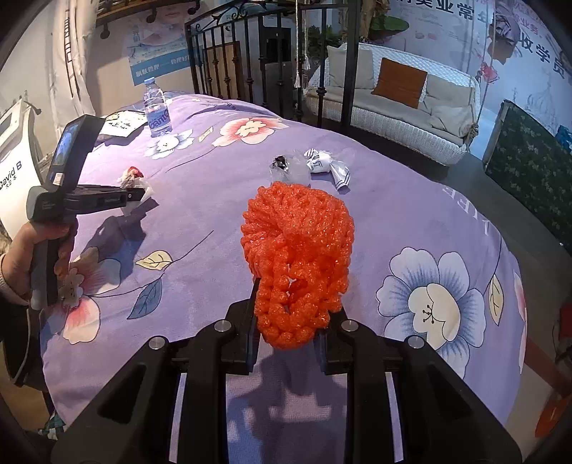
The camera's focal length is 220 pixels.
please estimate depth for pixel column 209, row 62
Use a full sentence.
The range from the camera to pixel column 209, row 62 is 104 cm.
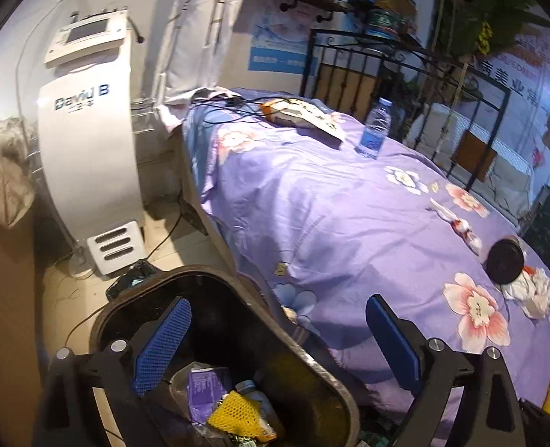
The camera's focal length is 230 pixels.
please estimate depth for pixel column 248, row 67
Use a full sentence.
The range from the camera to pixel column 248, row 67 is 117 cm.
